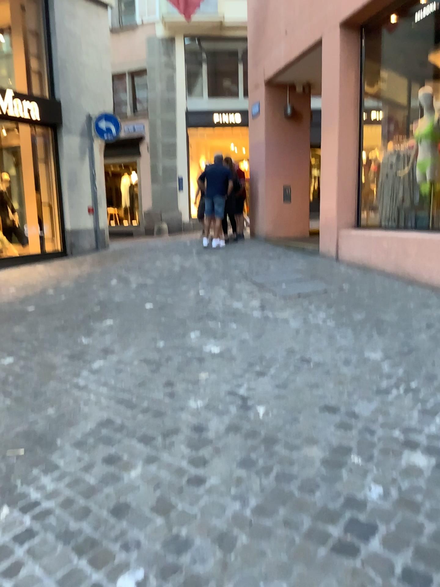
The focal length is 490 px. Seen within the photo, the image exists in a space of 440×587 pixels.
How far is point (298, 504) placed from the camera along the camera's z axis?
1.90 meters

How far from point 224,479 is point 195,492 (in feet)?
0.49

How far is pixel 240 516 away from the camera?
6.13ft

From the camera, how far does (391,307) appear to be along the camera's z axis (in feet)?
15.3

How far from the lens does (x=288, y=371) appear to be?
3242 mm

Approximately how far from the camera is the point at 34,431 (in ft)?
9.09

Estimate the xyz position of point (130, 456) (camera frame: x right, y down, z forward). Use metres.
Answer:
(-0.43, 0.82, 2.37)

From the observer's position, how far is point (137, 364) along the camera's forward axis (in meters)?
3.66

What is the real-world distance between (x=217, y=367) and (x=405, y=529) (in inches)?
74.3

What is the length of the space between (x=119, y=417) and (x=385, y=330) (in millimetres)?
2263

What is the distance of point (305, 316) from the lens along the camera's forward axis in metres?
4.57

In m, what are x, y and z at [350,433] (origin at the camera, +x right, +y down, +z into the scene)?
(0.64, 0.71, 2.37)

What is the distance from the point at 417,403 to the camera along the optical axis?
102 inches

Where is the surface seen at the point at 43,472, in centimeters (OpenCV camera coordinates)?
(-84, 88, 233)

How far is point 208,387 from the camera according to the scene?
3.11m

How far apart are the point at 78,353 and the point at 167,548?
256 cm

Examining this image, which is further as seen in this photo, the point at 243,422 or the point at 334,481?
the point at 243,422

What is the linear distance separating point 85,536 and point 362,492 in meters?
1.08

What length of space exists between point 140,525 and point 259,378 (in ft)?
4.80
